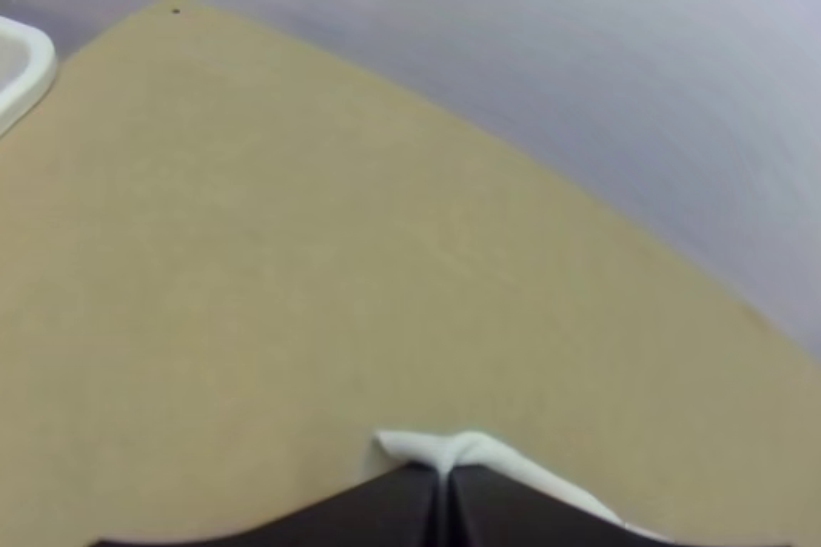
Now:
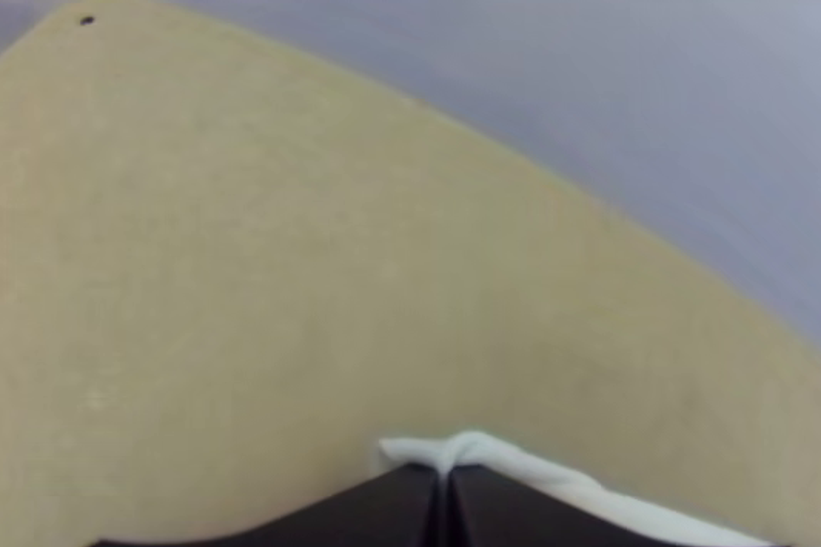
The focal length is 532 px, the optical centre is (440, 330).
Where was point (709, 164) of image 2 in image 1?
[533, 117]
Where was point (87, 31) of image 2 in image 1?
[176, 14]
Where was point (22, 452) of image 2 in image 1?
[171, 161]
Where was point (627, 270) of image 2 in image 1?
[458, 139]
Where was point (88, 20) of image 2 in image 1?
[175, 12]
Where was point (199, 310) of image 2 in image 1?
[257, 123]
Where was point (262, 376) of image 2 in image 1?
[286, 147]
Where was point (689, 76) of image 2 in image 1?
[513, 61]
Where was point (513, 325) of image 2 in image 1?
[396, 147]
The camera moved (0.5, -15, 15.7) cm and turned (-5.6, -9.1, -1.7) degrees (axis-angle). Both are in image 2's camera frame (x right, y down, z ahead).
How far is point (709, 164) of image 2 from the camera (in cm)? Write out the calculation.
In image 1: (533, 117)
Lens distortion: too large to triangulate
Depth by eye ≈ 29.4 cm
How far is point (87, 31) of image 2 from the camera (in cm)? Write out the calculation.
In image 1: (176, 14)
Lens distortion: too large to triangulate
Depth by eye ≈ 15.6 cm
